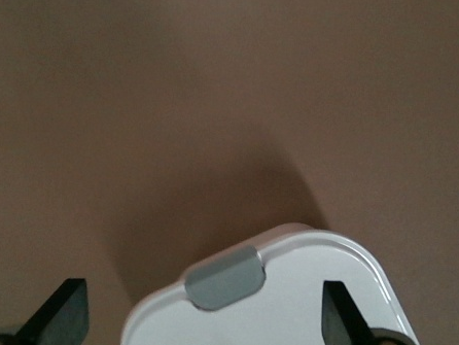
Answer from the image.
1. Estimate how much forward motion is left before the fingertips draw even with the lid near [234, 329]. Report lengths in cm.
15.3 centimetres.
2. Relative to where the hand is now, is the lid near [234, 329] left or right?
Right.
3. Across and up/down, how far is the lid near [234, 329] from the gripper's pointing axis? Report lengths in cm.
Right: 1.4 centimetres, down: 9.8 centimetres.
